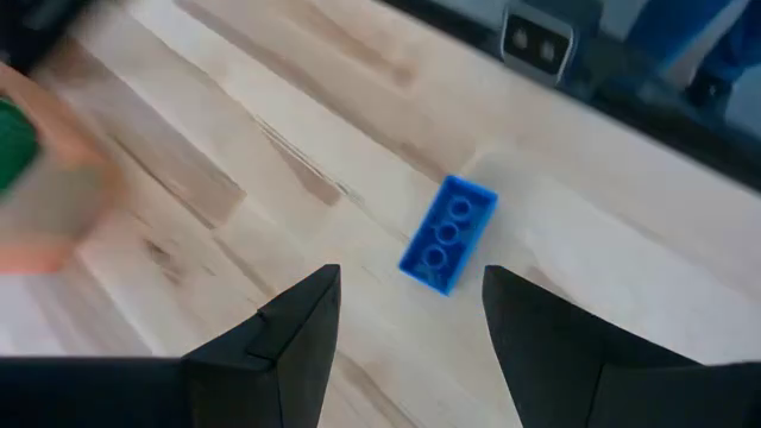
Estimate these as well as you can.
<question>If the small green studded plastic brick @ [19, 148] swapped spots with whatever lies at the centre of the frame, would the small green studded plastic brick @ [19, 148] head left or right?</question>
<answer>right</answer>
<question>If a laser dot intended for the small blue studded plastic brick @ [442, 245] fell on the small green studded plastic brick @ [19, 148], would the dot be off to the right or left of where it should be?</question>
<answer>left</answer>
<question>A horizontal line sweeps down the photo from the top edge. Which of the small green studded plastic brick @ [19, 148] or the small blue studded plastic brick @ [442, 245] does it touch first?</question>
<answer>the small green studded plastic brick</answer>
<question>Suppose the photo is turned upside down. Does the small green studded plastic brick @ [19, 148] end up nearer the top than the small blue studded plastic brick @ [442, 245]?</question>
<answer>no</answer>
